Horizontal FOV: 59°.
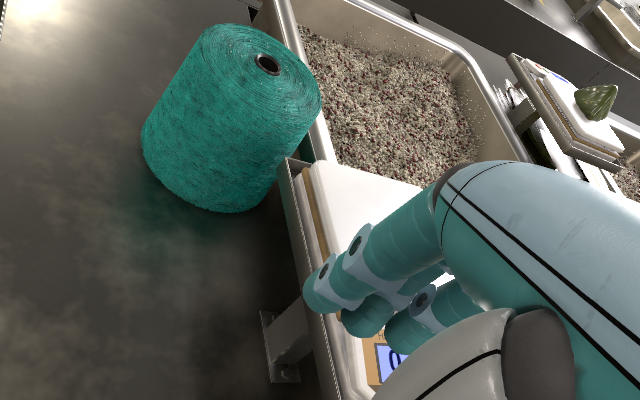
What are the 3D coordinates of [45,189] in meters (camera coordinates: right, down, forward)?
(-0.271, -0.010, 0.557)

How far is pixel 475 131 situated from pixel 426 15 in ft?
3.805

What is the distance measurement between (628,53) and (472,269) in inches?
114.23

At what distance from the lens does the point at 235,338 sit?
0.573 meters

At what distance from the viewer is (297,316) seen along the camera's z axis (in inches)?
21.63

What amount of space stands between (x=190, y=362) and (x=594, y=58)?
250.1cm

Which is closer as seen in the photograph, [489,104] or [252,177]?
[252,177]

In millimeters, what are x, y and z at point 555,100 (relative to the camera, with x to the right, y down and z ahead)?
(446, -189, 1068)

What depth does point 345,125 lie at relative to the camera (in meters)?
0.920

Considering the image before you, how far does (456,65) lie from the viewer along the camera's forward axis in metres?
1.183

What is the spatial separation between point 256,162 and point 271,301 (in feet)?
0.509

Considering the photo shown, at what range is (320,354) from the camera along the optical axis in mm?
447

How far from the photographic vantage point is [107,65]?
2.345 ft

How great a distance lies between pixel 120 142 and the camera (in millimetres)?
648

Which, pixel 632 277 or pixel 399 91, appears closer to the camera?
pixel 632 277

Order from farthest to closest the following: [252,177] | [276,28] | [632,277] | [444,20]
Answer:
1. [444,20]
2. [276,28]
3. [252,177]
4. [632,277]

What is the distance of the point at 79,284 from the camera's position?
0.516m

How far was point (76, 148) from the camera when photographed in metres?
0.608

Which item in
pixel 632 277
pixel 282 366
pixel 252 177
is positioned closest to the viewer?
pixel 632 277

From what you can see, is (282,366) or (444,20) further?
(444,20)

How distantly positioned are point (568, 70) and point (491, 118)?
66.45 inches

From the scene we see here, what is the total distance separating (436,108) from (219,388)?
726 mm

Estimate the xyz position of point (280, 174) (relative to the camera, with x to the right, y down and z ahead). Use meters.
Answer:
(-0.039, -0.025, 0.560)
